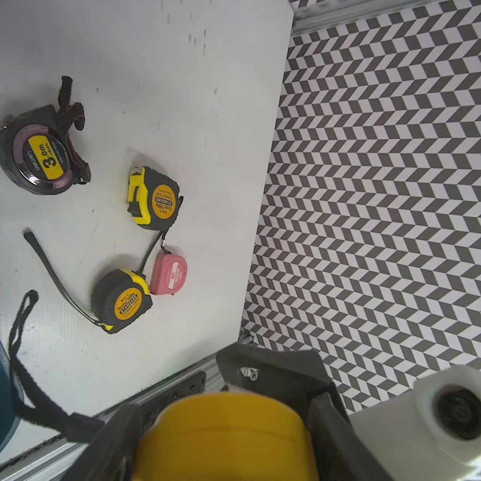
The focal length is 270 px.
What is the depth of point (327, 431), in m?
0.074
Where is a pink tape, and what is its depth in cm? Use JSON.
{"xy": [169, 275], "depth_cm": 44.7}
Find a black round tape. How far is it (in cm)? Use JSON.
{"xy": [41, 156], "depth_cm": 24.2}
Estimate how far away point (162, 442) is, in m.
0.075
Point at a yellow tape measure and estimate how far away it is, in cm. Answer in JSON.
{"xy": [224, 437], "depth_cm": 7.0}
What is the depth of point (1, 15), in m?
0.231
